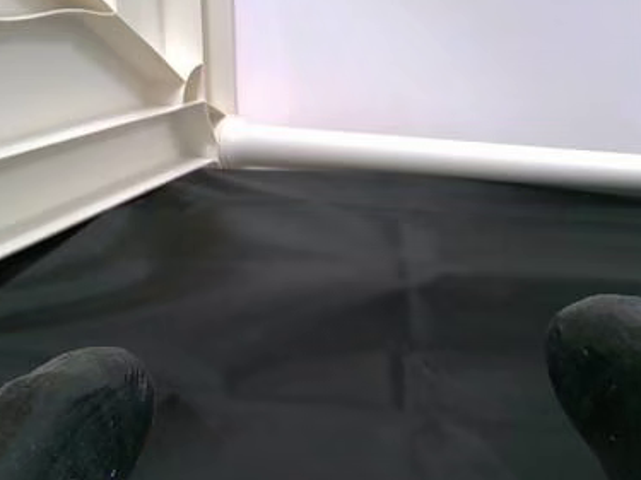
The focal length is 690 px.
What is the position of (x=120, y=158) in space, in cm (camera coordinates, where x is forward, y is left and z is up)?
(46.1, 13.3, 5.4)

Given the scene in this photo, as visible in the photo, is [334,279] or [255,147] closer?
[334,279]

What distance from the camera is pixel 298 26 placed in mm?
657

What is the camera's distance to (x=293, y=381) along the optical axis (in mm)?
315

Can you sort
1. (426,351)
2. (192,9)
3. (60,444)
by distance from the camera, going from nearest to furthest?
(60,444) < (426,351) < (192,9)

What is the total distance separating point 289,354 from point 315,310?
0.058 m

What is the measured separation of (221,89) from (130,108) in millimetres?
129

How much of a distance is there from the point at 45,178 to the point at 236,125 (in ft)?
0.840

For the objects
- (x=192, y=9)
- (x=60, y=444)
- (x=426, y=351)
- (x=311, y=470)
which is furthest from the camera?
(x=192, y=9)

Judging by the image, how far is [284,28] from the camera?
65.7 centimetres

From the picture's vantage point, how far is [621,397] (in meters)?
0.084

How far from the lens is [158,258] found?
0.435 metres

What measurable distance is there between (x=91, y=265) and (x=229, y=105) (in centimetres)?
24.1

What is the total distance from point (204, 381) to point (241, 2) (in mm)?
453

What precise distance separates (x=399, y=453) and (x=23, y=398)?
0.721ft

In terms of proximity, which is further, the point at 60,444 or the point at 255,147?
the point at 255,147

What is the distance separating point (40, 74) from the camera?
37.9cm

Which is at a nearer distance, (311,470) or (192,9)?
(311,470)

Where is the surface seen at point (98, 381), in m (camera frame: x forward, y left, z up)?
(0.081, 0.027, -0.017)

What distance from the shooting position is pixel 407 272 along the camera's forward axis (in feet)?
1.506

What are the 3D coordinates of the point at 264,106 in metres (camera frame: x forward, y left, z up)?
(0.675, 0.055, 0.127)

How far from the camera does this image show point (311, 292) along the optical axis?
41.6 cm

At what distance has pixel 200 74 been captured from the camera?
0.548 m
